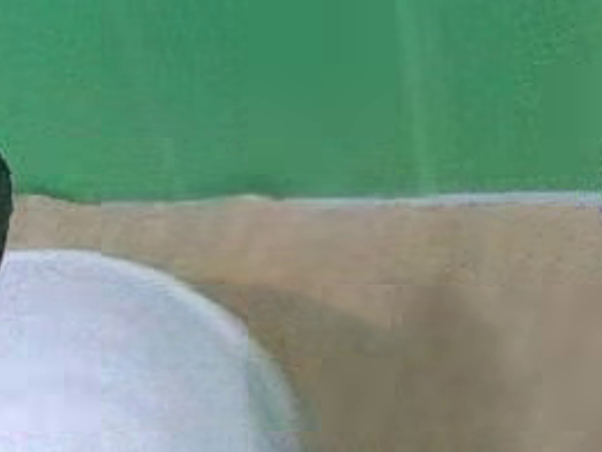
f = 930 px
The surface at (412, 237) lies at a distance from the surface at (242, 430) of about 5 in.
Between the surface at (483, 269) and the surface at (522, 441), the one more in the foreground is the surface at (522, 441).
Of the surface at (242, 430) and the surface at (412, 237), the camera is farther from the surface at (412, 237).
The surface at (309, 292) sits 11 in from the camera.
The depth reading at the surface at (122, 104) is 12 in.
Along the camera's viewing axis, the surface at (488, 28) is 10 in out.
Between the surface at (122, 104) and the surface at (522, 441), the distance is 6 in.
